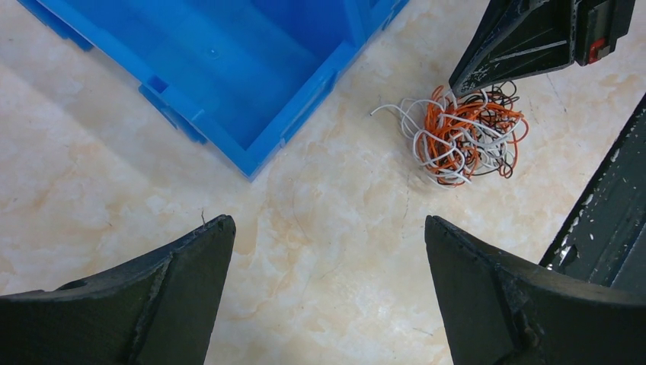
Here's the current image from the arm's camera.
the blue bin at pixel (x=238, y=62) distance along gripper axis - 20.8cm
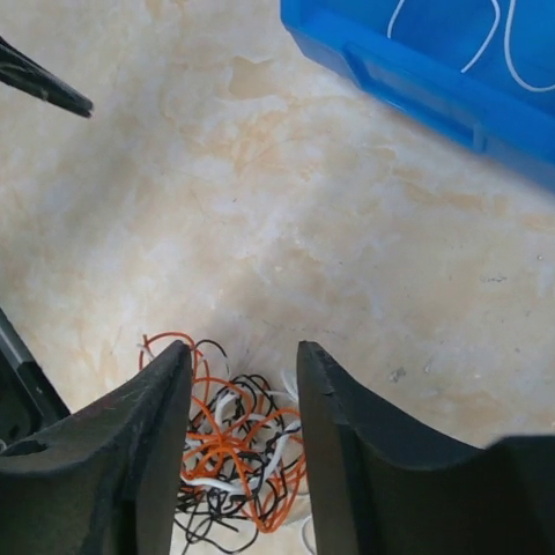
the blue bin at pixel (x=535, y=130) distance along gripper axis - 8.1cm
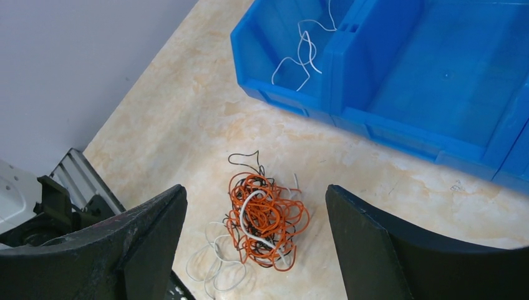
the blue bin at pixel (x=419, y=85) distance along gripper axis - 18.3cm
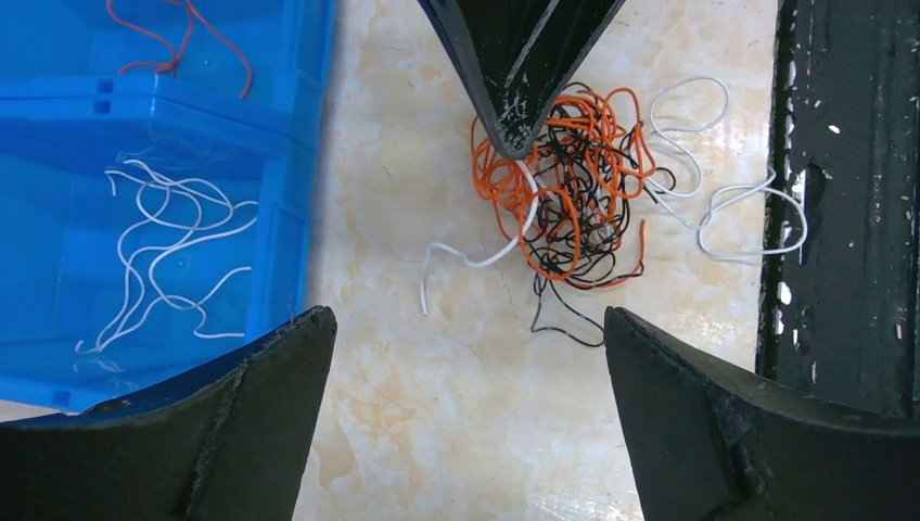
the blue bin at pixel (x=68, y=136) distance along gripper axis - 14.2cm
